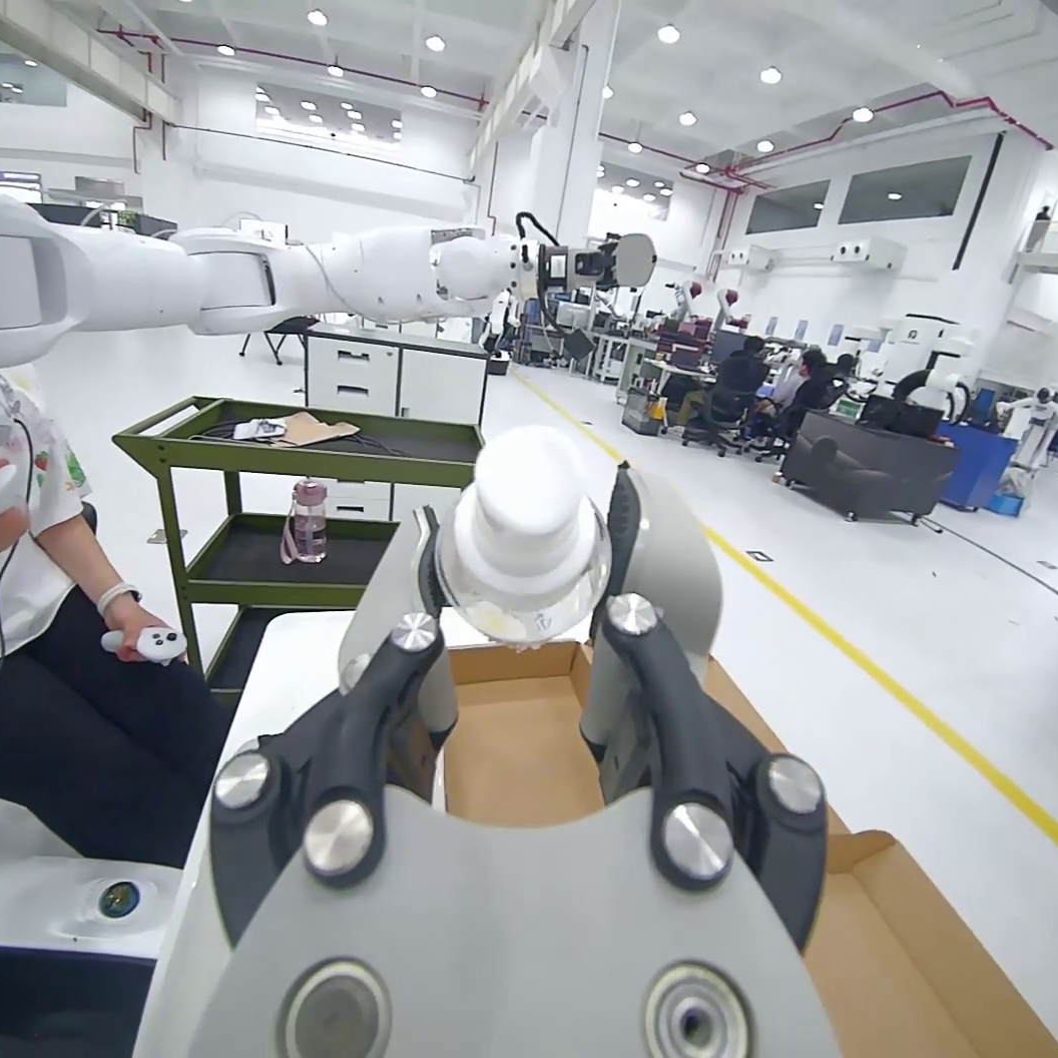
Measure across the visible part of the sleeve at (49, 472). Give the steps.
Actual size ≈ 20.1 cm
Edges: (26, 392), (63, 521)
Apparent size = √((63 - 26)² + (521 - 392)²) = 134 px
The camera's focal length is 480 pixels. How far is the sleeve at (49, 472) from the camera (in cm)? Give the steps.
Distance from the camera = focal length · actual size / apparent size = 480 · 20.1 / 134 = 72.0 cm
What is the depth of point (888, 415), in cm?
296.7
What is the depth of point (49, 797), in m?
0.592
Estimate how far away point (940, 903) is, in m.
0.418
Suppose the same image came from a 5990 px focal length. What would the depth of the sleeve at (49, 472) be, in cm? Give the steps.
Distance from the camera = focal length · actual size / apparent size = 5990 · 20.1 / 134 = 898.5 cm
